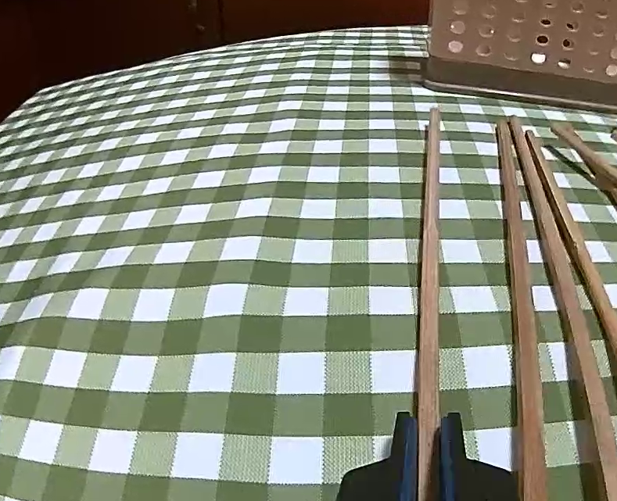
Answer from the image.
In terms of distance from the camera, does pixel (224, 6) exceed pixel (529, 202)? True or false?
True
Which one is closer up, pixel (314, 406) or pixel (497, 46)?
Pixel (314, 406)
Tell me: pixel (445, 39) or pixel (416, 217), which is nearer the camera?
Pixel (416, 217)
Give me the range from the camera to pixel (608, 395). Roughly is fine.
0.12 m
